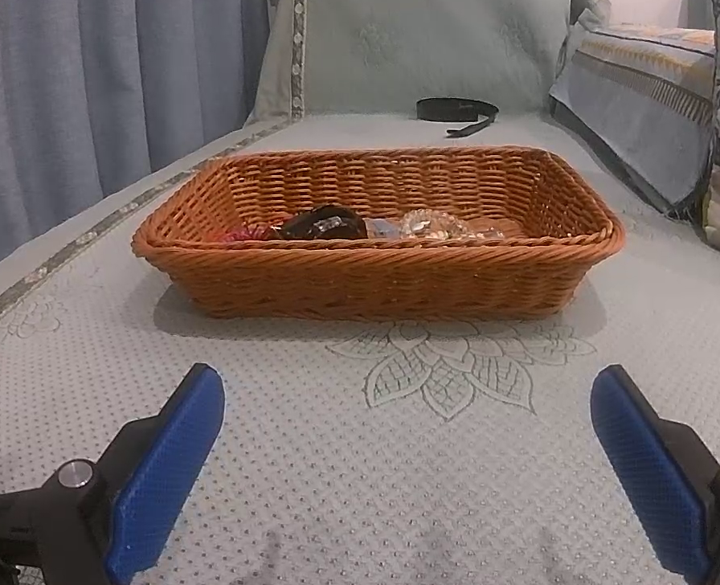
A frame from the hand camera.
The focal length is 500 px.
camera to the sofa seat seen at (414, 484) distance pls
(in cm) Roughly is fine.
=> approx. 19 centimeters
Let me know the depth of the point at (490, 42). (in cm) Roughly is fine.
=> approx. 106 centimeters
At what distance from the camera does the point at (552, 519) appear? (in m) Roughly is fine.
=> approx. 0.17 meters
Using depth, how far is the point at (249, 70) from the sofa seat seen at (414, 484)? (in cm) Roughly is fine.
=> approx. 130 centimeters
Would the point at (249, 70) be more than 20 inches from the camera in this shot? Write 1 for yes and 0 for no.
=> 1
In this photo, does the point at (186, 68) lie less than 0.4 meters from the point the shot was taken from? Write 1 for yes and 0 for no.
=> 0
